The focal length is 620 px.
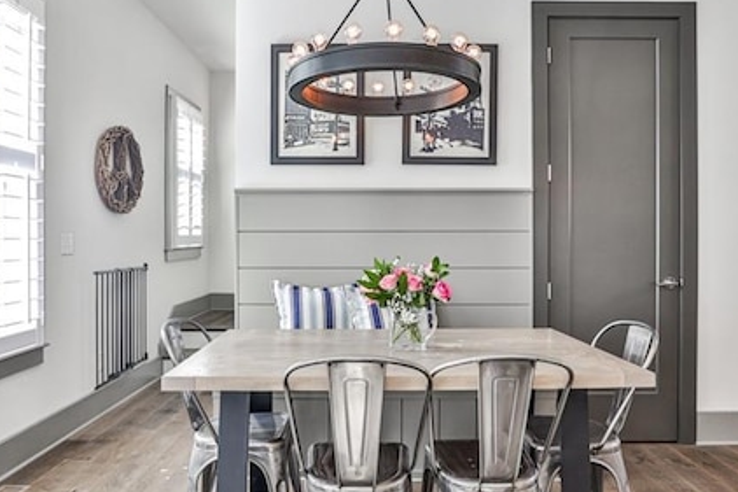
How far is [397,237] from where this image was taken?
3.71m

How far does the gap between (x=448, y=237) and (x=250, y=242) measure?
1.19 metres

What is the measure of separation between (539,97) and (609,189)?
0.72 m

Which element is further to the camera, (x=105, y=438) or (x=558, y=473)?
(x=105, y=438)

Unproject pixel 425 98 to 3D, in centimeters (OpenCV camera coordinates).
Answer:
(24, -63, 263)

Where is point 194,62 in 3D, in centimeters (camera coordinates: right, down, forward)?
(-180, -190, 633)

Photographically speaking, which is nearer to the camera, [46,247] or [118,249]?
[46,247]

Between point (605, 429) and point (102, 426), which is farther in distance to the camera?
point (102, 426)

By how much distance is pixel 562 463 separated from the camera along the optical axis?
223cm

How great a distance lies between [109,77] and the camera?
4.40 metres

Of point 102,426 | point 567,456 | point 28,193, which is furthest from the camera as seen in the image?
point 102,426

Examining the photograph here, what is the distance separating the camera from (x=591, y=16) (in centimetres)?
373

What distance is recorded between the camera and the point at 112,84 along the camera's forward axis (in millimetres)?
4454

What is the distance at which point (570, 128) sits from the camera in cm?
377

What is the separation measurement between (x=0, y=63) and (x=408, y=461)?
271 cm

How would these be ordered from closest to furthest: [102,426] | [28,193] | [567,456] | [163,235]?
1. [567,456]
2. [28,193]
3. [102,426]
4. [163,235]

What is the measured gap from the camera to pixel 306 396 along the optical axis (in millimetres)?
3200

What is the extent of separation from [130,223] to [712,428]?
167 inches

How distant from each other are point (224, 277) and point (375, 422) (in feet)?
16.6

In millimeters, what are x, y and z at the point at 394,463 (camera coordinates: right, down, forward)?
(92, 785, 2241)

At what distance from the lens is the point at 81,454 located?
11.7ft

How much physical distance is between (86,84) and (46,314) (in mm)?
1547

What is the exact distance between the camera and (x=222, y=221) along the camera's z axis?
678cm
